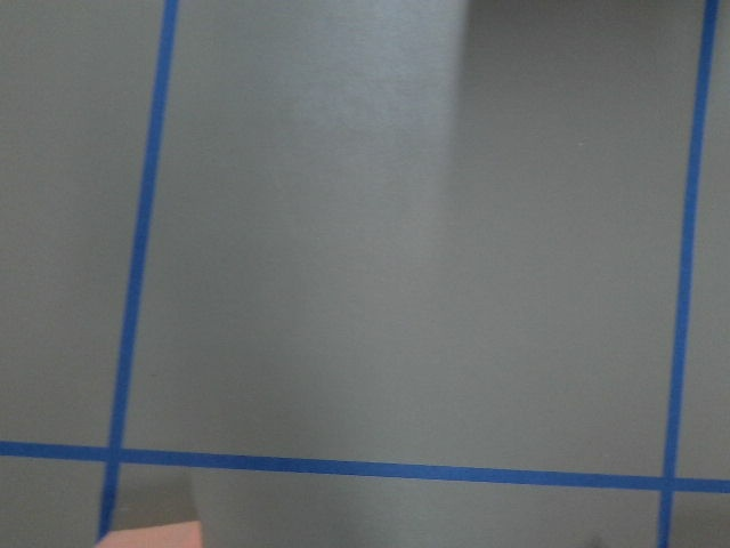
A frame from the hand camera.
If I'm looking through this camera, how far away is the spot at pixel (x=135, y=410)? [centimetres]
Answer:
36.7 centimetres.
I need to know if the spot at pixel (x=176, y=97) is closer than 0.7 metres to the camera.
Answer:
Yes.
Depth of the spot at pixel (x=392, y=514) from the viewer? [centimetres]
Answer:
37.6 centimetres.
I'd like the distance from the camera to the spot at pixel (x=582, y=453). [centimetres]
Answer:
38.5 centimetres.
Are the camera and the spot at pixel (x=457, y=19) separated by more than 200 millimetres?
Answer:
Yes.
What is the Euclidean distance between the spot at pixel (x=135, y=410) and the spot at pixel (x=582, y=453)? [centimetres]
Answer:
32.2 centimetres.
